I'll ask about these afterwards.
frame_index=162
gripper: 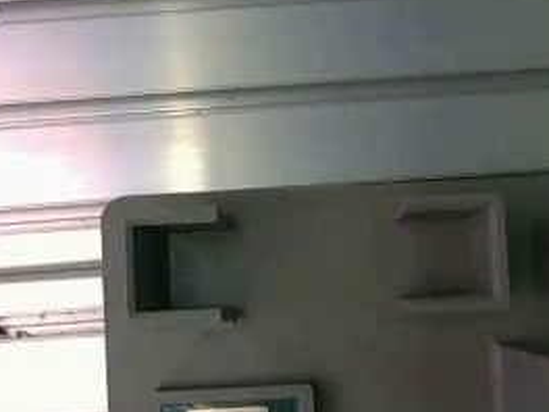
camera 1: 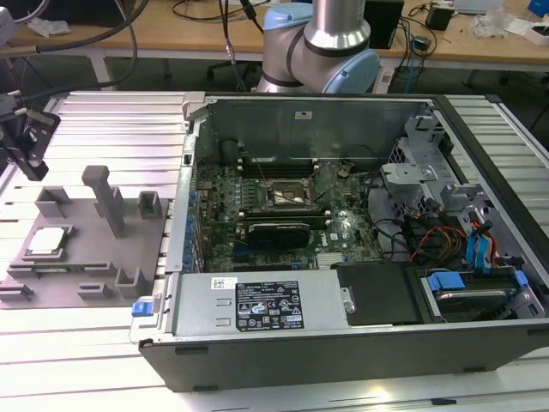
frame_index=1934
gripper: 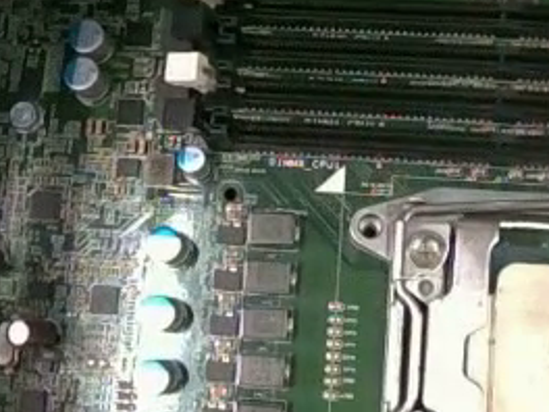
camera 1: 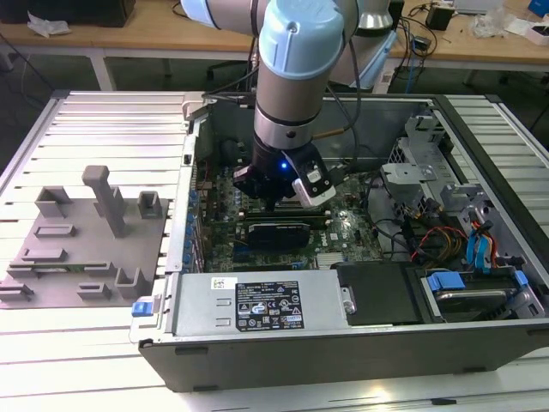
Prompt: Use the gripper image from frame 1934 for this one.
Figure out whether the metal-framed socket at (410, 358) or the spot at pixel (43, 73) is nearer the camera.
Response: metal-framed socket at (410, 358)

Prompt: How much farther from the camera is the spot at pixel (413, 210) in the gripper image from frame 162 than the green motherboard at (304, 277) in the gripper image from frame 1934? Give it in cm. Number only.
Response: 8.2

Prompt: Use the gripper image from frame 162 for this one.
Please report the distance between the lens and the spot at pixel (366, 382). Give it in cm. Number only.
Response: 29.8

